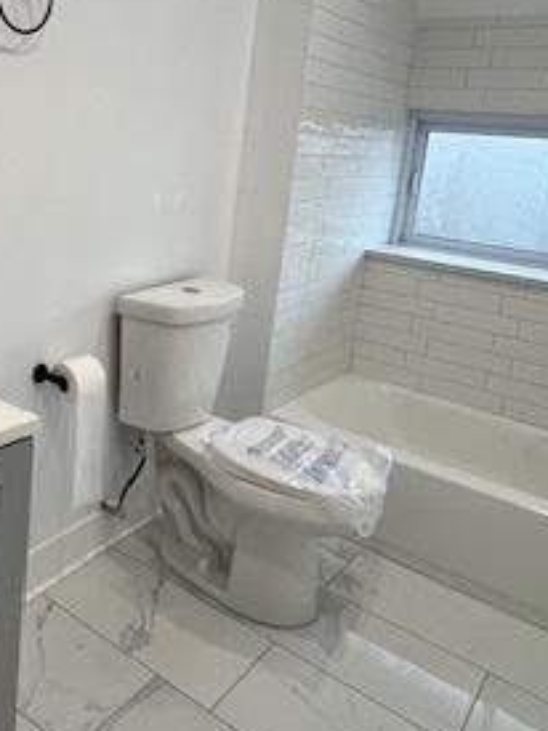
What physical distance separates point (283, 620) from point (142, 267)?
108 cm

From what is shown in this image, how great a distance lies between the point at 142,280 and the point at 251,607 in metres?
0.99

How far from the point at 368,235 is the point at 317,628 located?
156 cm

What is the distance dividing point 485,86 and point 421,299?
0.85 meters

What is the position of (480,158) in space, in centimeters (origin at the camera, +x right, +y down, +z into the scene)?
(82, -88, 304)

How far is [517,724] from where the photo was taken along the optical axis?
1.98 metres

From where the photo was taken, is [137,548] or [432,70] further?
[432,70]

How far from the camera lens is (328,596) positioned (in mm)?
2306

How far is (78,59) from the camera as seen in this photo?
1615 millimetres

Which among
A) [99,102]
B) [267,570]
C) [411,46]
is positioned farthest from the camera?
[411,46]

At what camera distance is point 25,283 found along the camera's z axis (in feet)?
5.48

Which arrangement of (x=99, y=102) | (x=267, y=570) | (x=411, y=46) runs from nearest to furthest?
(x=99, y=102) < (x=267, y=570) < (x=411, y=46)

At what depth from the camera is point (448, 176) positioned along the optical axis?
3.11 meters

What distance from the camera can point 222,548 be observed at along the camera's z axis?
2259 mm

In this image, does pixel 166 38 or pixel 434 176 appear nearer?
pixel 166 38

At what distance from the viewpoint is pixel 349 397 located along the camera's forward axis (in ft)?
10.0

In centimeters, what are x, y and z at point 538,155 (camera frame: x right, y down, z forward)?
(101, -85, 295)

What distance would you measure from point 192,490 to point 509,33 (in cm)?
205

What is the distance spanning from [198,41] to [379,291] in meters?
1.38

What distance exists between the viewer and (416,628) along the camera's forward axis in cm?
224

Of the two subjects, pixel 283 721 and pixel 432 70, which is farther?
pixel 432 70

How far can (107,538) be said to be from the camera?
2.30 m

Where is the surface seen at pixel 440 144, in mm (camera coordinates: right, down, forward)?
(679, -954, 3089)
